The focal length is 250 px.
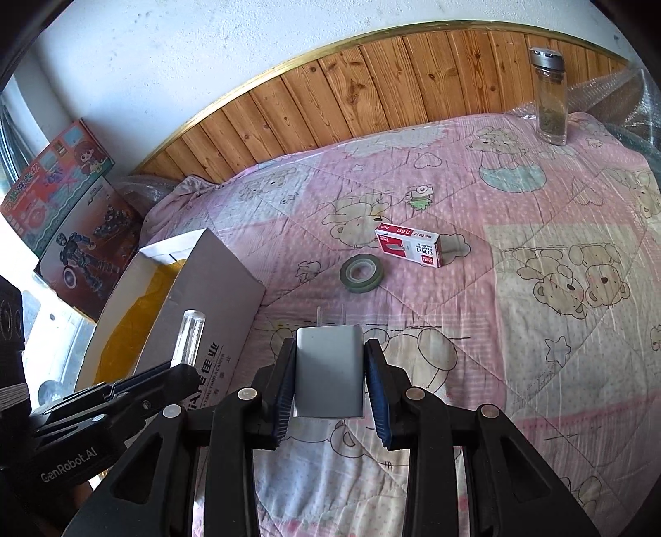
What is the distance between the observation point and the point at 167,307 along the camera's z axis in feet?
0.654

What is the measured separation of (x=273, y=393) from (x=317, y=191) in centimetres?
40.1

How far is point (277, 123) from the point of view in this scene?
523 millimetres

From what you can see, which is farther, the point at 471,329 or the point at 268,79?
the point at 268,79

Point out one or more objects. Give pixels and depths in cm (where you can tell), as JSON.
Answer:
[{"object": "white plug-in charger", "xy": [329, 371], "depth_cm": 10.3}, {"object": "glass jar", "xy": [549, 95]}]

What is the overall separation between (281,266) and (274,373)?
266mm

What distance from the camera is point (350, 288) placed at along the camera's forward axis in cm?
27.1

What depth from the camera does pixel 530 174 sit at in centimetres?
26.2

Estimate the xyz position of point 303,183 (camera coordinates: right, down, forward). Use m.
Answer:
(-0.053, -0.190, 0.472)

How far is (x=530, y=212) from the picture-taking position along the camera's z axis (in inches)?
9.14

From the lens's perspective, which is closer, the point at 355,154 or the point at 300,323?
the point at 300,323

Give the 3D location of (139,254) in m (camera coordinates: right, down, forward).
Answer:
(-0.328, -0.044, 0.344)

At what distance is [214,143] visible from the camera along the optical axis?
23.02 inches

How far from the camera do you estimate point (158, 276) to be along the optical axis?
37.8 centimetres

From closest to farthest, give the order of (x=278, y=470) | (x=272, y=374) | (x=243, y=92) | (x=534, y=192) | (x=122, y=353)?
(x=272, y=374), (x=278, y=470), (x=534, y=192), (x=122, y=353), (x=243, y=92)

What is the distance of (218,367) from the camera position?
251 millimetres

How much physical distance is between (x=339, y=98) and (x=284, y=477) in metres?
0.640

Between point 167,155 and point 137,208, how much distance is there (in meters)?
0.278
